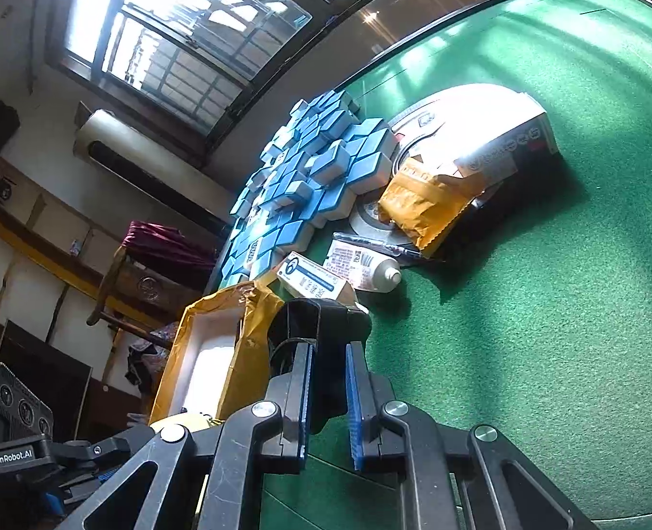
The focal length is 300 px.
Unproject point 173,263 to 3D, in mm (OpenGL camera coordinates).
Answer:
(-608, 13, -1076)

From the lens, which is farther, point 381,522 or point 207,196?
point 207,196

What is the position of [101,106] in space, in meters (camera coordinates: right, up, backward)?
(-1.464, 1.063, -1.320)

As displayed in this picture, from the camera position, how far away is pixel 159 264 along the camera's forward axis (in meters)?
1.052

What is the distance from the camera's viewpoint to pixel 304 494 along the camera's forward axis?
164mm

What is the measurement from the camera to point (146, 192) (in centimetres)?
154.0

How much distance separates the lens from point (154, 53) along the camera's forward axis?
1.274 m

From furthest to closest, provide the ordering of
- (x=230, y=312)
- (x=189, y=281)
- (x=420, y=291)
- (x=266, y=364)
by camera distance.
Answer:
1. (x=189, y=281)
2. (x=230, y=312)
3. (x=266, y=364)
4. (x=420, y=291)

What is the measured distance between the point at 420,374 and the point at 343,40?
1.341 meters

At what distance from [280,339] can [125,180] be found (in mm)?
1903

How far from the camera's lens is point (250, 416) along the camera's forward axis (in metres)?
0.074

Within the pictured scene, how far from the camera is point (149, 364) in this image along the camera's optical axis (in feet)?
4.308

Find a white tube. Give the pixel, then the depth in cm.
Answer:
(364, 272), 21.3 cm

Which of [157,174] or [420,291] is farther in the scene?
[157,174]

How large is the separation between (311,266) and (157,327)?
1.807 metres

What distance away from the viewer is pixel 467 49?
0.294 m

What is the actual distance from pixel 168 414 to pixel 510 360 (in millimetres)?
424

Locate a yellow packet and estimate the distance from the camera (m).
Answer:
(429,202), 0.185 m

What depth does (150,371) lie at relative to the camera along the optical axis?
52.32 inches
